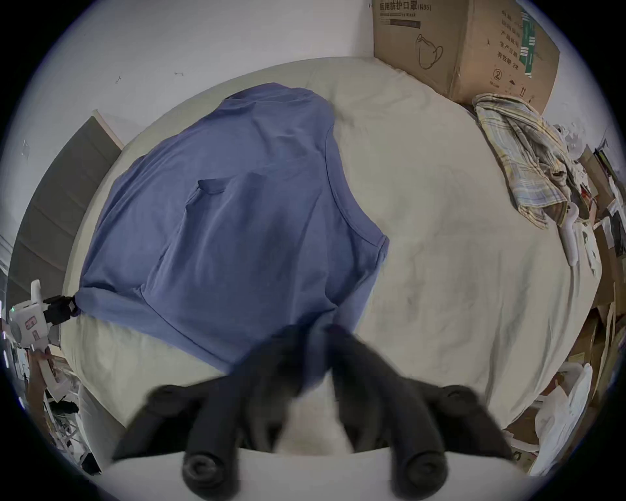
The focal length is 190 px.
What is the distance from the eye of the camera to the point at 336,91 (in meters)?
0.291

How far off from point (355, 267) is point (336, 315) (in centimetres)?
4.1

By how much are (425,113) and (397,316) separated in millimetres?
355

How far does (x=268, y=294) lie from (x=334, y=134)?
0.708 feet

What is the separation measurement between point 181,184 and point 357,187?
25.4cm

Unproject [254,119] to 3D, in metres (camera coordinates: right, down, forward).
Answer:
(-0.107, -0.241, 0.274)

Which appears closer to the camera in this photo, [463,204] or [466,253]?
[466,253]

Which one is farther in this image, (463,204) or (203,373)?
(463,204)

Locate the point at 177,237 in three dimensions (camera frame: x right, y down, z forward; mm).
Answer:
(-156, -15, 177)

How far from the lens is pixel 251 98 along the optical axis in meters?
0.309

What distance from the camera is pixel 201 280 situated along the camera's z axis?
0.533 feet

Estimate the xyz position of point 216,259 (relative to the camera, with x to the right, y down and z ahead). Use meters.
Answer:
(-0.096, 0.009, 0.168)

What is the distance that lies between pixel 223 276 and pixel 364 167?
186 millimetres

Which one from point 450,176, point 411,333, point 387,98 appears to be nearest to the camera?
point 411,333

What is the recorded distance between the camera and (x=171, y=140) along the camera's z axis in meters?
0.330

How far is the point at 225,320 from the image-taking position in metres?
0.149

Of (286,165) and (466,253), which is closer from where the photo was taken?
(466,253)

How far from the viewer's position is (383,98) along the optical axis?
265 millimetres

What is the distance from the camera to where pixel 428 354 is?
10.9 centimetres

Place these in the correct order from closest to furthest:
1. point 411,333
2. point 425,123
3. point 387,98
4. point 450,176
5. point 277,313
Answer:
point 411,333
point 277,313
point 450,176
point 425,123
point 387,98

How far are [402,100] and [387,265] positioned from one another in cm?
35.0

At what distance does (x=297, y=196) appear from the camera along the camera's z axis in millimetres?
179

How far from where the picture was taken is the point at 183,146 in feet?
0.944
